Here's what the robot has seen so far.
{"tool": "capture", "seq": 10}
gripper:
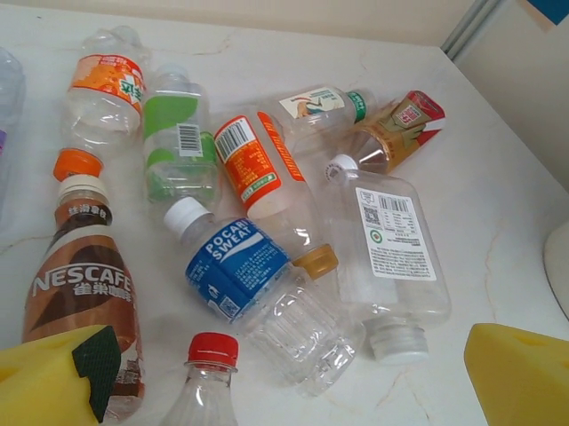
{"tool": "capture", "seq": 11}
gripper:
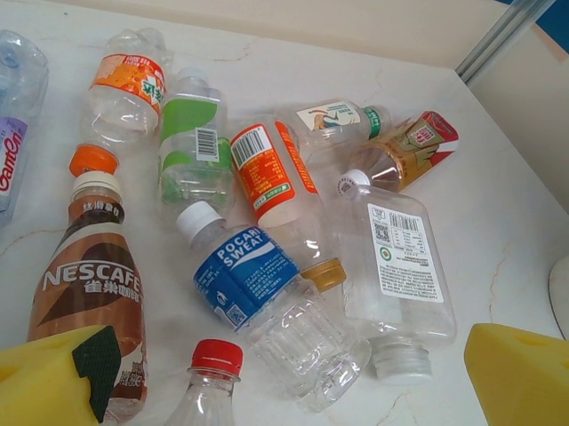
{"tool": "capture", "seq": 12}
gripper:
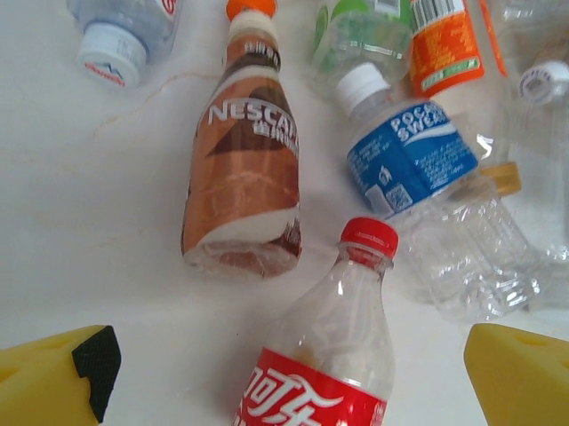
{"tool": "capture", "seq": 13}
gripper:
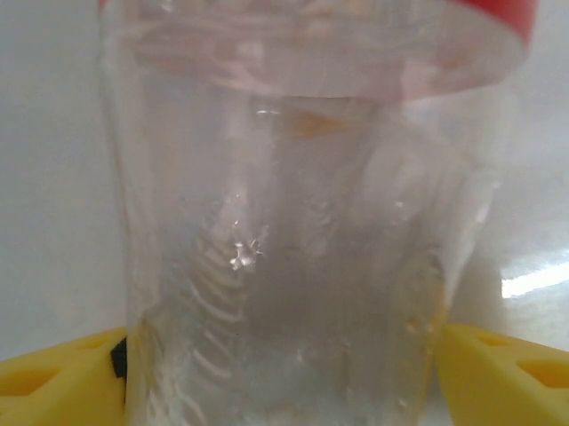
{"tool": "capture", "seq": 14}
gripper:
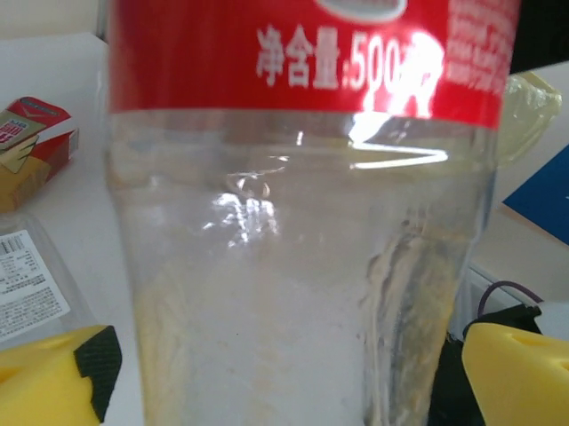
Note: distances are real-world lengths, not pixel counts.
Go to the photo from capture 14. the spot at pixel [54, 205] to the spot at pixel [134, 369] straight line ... 19.5 cm
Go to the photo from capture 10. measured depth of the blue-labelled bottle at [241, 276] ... 21.9 cm
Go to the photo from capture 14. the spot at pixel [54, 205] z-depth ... 36.3 cm
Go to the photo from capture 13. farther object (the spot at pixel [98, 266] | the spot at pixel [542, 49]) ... the spot at pixel [98, 266]
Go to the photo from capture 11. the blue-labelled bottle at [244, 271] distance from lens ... 22.0 cm
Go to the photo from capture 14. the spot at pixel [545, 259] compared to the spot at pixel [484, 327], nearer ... the spot at pixel [484, 327]
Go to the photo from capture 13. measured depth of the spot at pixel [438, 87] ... 8.0 cm
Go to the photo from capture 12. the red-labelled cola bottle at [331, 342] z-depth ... 15.5 cm
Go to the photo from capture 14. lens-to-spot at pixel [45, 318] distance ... 24.2 cm
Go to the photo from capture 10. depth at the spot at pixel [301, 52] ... 50.4 cm
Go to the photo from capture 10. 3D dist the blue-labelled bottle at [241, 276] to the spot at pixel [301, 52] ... 39.7 cm
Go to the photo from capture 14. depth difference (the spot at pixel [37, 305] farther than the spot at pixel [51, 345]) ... 16.8 cm
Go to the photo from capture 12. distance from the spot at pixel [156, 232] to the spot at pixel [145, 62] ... 9.7 cm
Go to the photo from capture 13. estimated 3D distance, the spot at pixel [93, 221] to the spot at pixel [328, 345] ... 7.4 cm
